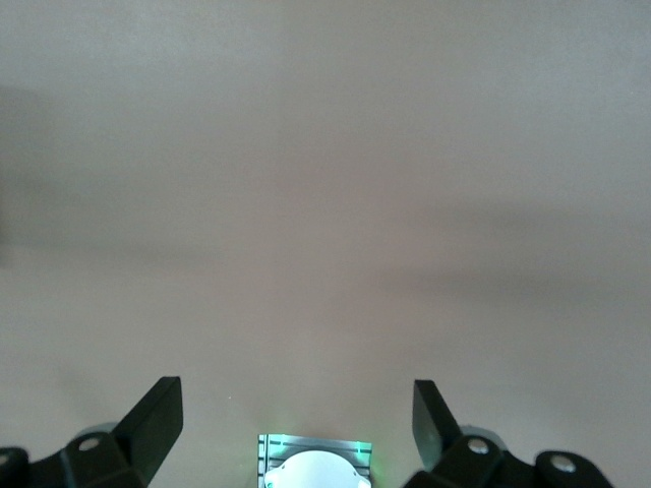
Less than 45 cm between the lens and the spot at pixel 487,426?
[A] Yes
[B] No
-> [B]
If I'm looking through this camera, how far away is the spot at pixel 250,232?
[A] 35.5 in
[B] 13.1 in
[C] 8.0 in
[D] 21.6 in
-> [D]
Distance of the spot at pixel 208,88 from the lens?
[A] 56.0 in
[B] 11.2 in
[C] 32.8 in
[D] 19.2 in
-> [D]
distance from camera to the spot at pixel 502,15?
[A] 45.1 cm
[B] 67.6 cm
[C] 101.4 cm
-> [A]
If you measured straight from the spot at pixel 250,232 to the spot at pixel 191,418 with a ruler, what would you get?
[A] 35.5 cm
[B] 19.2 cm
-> [A]
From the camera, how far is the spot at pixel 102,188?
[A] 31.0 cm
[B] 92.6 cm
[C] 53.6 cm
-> [C]
